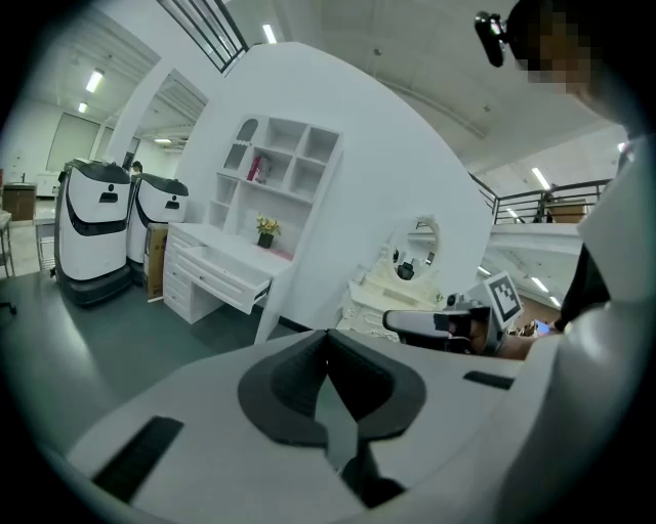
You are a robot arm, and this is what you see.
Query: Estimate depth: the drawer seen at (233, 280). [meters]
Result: I'd say 0.680 m.
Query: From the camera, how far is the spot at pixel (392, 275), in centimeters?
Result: The camera is 139.7 cm from the spot at pixel (392, 275).
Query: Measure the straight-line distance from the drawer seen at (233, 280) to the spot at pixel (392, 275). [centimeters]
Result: About 129.2 cm, straight-line.
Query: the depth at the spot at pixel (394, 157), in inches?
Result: Somewhere near 50.6 in.
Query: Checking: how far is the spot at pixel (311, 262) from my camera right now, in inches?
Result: 58.4 in.
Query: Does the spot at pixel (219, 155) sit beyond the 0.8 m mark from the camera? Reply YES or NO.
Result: YES
